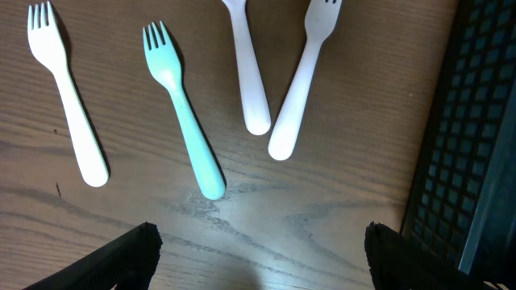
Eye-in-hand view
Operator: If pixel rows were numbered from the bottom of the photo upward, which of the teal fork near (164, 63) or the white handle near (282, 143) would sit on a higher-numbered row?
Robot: The teal fork.
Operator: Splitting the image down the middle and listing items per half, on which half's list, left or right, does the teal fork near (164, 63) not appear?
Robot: Right.
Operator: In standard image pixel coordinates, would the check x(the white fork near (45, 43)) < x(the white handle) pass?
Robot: Yes.
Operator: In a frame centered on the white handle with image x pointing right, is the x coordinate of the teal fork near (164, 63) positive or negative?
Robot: Negative.
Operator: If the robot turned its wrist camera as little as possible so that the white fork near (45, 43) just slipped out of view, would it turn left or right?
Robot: Right.
